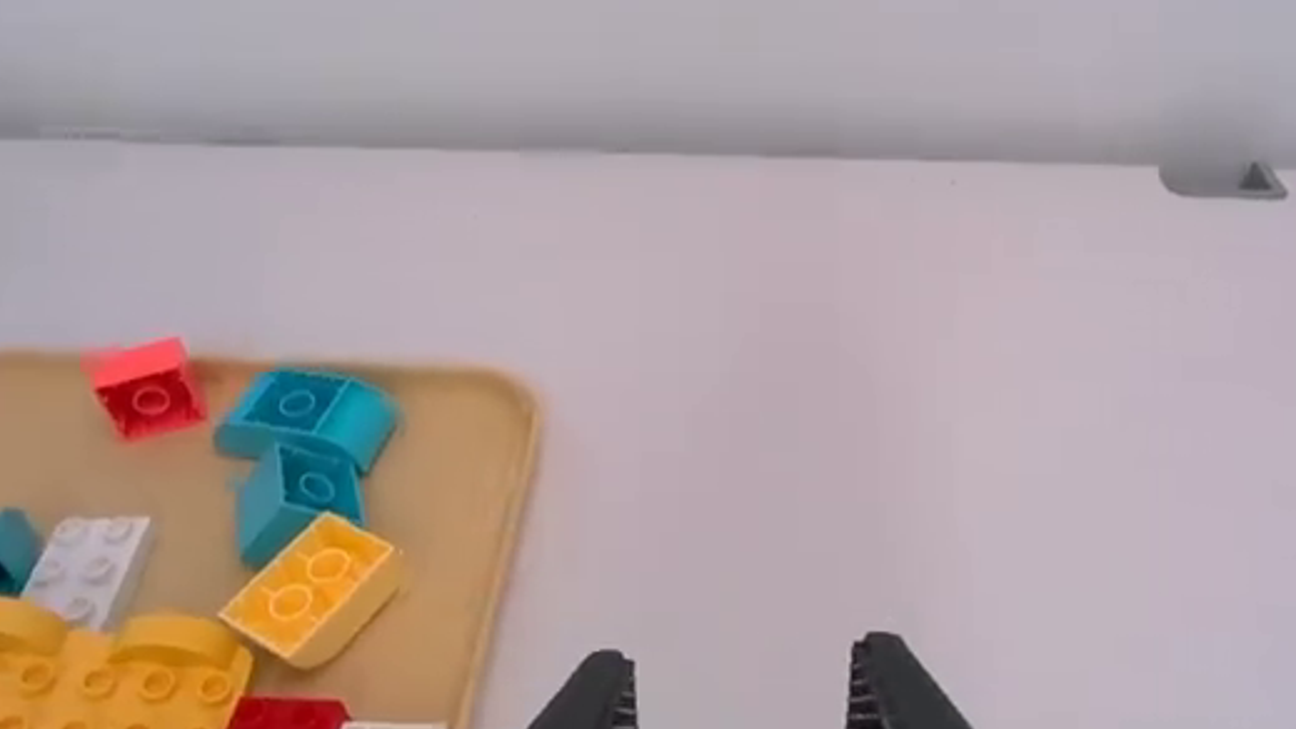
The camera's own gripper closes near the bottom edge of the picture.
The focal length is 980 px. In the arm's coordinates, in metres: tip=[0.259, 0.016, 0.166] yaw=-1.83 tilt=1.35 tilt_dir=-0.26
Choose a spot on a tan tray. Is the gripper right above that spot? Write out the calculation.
Tan tray: pixel (513, 455)
Where the gripper would land: below the picture
Error right in the picture ≈ -0.091 m
Error up in the picture ≈ 0.221 m
Picture right, in the arm's axes = (cos(yaw), sin(yaw)) = (cos(-1.83), sin(-1.83)) = (-0.256, -0.967)
Picture up, in the arm's axes = (-sin(yaw), cos(yaw)) = (0.967, -0.256)
Move = error right * picture right + error up * picture up = -0.091 * (-0.256, -0.967) + 0.221 * (0.967, -0.256) = (0.237, 0.031) m
New position = tip + move = (0.259, 0.016) + (0.237, 0.031) = (0.496, 0.047) m
Length of the move = sqrt(0.237^2 + 0.031^2) = 0.239 m
Lined up (within 0.02 m)? 0.239 >= 0.02, so no
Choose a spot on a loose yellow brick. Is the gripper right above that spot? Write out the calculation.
Loose yellow brick: pixel (315, 590)
Where the gripper would land: below the picture
Error right in the picture ≈ -0.140 m
Error up in the picture ≈ 0.144 m
Picture right, in the arm's axes = (cos(yaw), sin(yaw)) = (cos(-1.83), sin(-1.83)) = (-0.256, -0.967)
Picture up, in the arm's axes = (-sin(yaw), cos(yaw)) = (0.967, -0.256)
Move = error right * picture right + error up * picture up = -0.140 * (-0.256, -0.967) + 0.144 * (0.967, -0.256) = (0.175, 0.099) m
New position = tip + move = (0.259, 0.016) + (0.175, 0.099) = (0.434, 0.115) m
Length of the move = sqrt(0.175^2 + 0.099^2) = 0.201 m
Lined up (within 0.02 m)? 0.201 >= 0.02, so no
